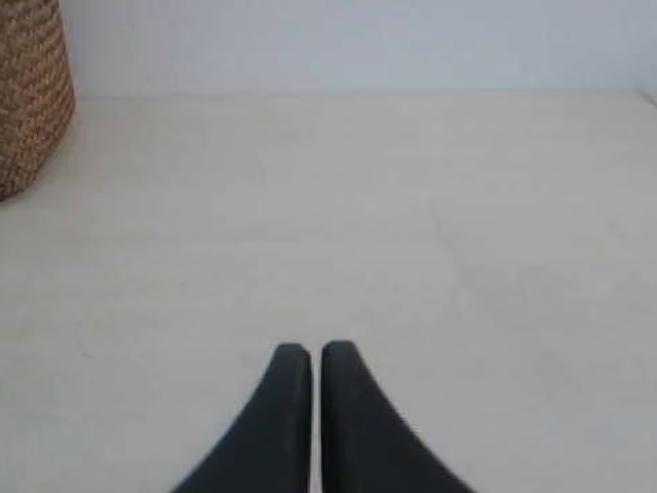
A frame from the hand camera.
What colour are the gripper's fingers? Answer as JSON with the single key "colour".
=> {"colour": "black"}
For point [553, 150] and the pale desk seen at [459, 265], whose distance to the camera is larger?
=> point [553, 150]
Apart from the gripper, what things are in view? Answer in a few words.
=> woven basket, flat pale surface, plain wall
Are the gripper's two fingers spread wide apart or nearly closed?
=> The gripper's two fingers are nearly closed.
From where the camera stands, is point [221, 83] or point [556, 202] closer?
=> point [556, 202]
